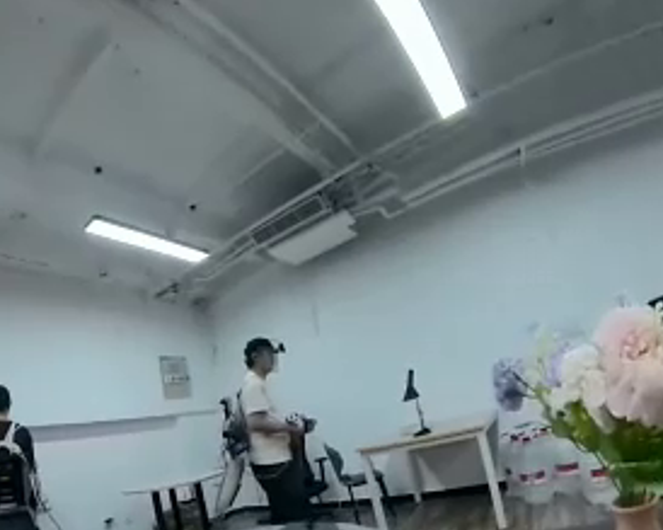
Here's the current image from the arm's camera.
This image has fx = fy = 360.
Q: What distance is the surface at (158,465) from the camera at? (in meters) A rough figure will do. Digits only.
A: 3.4
Q: What distance is the surface at (453,202) from the camera at? (in meters) A rough figure will do. Digits only.
A: 3.5
Q: What distance is the surface at (102,71) from the camera at? (in meters) A rough figure will do. Digits only.
A: 2.2
Q: What distance is the surface at (439,182) from the camera at? (in meters) A rough figure will do. Digits only.
A: 3.1
